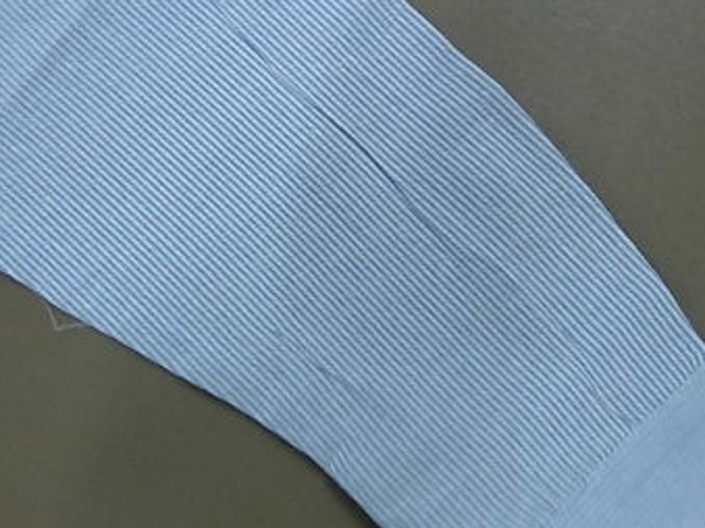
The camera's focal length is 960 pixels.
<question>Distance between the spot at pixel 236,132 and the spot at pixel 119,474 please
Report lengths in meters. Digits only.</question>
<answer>0.129</answer>
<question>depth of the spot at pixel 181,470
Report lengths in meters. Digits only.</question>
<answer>0.341</answer>
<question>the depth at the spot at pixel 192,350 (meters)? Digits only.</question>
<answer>0.345</answer>
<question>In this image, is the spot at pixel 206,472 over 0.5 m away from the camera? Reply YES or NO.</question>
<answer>NO</answer>
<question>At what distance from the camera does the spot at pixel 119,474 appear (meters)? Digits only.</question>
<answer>0.343</answer>
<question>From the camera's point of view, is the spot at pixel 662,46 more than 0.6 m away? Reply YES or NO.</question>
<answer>NO</answer>
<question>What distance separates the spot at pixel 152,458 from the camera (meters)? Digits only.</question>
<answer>0.343</answer>
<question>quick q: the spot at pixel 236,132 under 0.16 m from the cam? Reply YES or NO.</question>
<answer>NO</answer>
